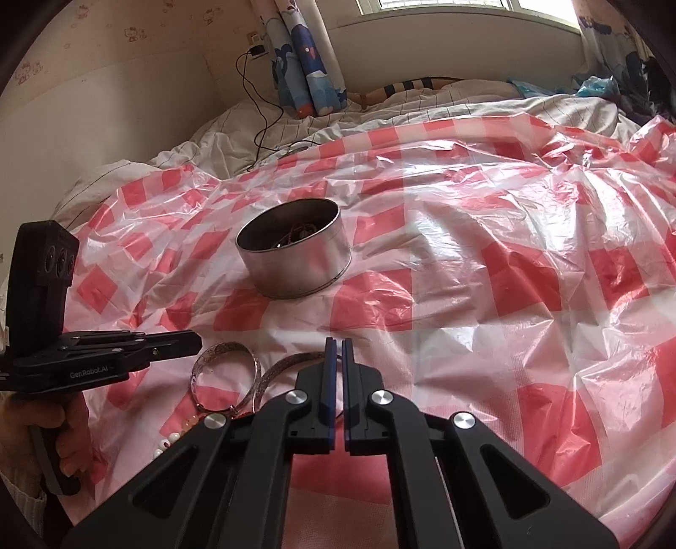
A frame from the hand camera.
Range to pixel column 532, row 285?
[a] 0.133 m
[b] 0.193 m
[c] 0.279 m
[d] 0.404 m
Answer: a
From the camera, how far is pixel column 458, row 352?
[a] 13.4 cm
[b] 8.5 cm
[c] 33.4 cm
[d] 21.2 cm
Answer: a
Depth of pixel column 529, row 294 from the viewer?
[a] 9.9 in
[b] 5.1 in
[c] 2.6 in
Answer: b
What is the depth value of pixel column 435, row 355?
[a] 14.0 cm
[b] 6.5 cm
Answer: a
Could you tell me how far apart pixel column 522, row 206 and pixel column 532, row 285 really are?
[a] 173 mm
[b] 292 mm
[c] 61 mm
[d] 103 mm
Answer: d
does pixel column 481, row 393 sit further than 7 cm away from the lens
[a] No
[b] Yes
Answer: b
